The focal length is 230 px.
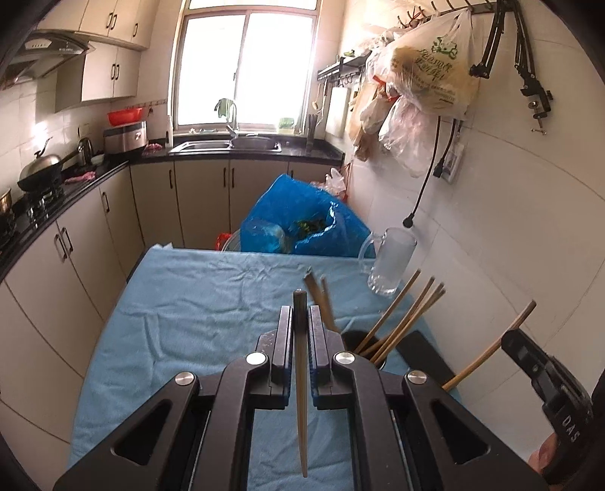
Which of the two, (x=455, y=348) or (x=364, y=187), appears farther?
(x=364, y=187)

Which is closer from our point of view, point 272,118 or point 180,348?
point 180,348

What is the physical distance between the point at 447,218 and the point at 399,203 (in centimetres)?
26.5

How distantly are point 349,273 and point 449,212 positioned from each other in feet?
1.104

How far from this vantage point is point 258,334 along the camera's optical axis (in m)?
0.416

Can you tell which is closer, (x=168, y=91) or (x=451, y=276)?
(x=451, y=276)

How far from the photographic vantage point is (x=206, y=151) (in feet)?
4.263

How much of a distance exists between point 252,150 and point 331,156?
20.62 inches

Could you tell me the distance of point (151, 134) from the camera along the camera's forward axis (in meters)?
1.504

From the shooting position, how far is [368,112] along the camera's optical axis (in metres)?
0.790

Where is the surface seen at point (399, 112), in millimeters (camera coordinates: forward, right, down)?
(547, 291, -413)

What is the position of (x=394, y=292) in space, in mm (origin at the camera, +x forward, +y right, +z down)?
(558, 240, 102)

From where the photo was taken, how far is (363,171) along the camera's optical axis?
1106 millimetres

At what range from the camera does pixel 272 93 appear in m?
1.602

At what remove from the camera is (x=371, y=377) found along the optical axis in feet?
0.223

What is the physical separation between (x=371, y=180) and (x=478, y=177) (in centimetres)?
62.8

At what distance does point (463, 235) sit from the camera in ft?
1.644

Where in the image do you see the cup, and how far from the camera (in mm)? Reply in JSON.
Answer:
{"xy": [365, 349], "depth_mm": 328}
